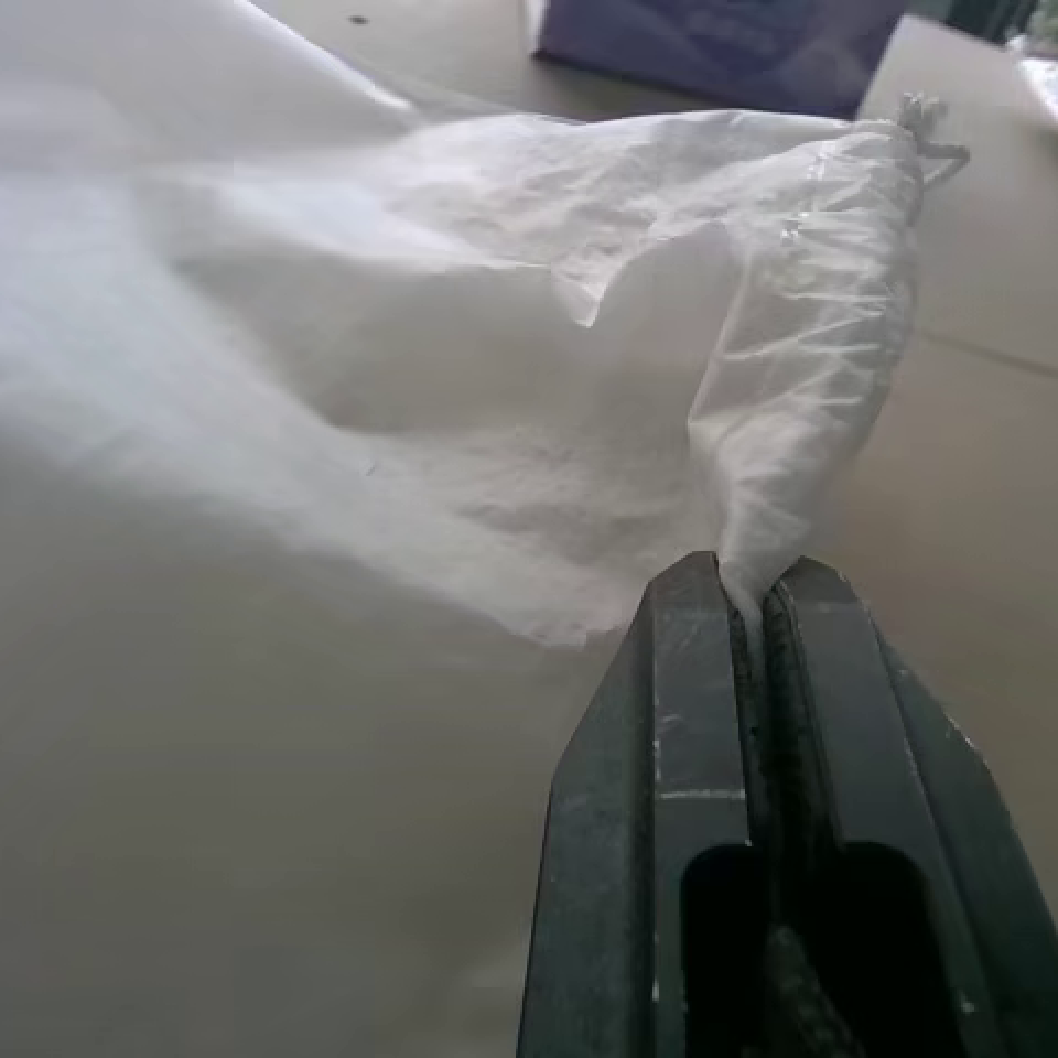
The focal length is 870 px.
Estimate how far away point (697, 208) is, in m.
0.139
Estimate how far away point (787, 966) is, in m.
0.062
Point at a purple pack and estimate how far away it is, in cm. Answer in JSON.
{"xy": [805, 56], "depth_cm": 27.7}
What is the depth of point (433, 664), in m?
0.089
